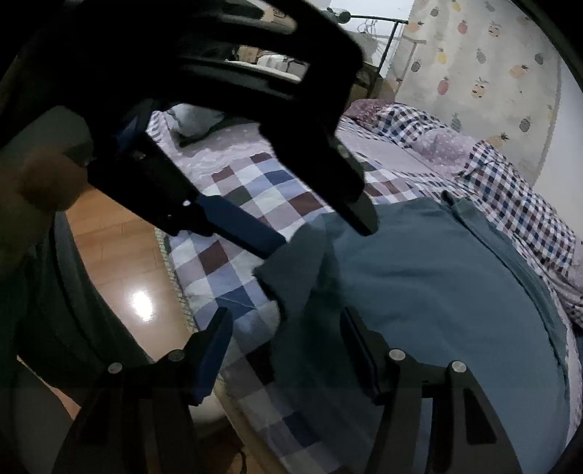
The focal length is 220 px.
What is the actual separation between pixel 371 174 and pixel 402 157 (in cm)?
47.6

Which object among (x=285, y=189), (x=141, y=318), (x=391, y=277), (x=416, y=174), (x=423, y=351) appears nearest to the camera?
(x=423, y=351)

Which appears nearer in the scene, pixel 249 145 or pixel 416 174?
pixel 249 145

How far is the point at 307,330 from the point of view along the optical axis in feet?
0.397

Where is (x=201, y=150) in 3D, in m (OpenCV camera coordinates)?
(-0.116, -0.134, 0.262)

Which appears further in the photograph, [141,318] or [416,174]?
[141,318]

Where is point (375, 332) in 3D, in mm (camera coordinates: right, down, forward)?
(38, 35, 87)

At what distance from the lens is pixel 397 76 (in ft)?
3.610

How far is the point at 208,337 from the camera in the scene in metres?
0.086

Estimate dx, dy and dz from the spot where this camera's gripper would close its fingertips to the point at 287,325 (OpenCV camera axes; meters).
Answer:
(-0.002, 0.006, -0.006)

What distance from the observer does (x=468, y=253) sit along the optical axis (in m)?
0.207

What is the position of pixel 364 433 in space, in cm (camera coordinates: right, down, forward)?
(4.1, 9.8, 8.5)

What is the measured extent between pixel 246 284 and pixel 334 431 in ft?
0.374

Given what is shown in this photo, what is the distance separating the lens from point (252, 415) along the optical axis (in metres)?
0.106

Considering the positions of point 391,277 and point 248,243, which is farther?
point 391,277

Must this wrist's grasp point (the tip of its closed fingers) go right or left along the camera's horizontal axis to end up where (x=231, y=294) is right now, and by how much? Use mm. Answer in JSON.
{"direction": "left", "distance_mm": 41}

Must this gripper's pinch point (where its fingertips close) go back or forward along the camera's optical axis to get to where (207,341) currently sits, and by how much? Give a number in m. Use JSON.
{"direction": "back", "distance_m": 0.047}

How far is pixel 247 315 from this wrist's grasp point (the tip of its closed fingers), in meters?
0.032

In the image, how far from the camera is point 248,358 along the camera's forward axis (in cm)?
12.5

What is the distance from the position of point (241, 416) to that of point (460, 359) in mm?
144

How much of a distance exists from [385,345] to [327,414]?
55 millimetres

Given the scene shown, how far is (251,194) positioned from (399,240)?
0.139m

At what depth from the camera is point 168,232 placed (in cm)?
11.2

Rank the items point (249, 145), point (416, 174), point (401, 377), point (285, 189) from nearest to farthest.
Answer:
point (401, 377) → point (285, 189) → point (249, 145) → point (416, 174)

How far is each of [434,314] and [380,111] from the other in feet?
3.365

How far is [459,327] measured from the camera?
0.121 metres

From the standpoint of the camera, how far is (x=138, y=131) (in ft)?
0.234
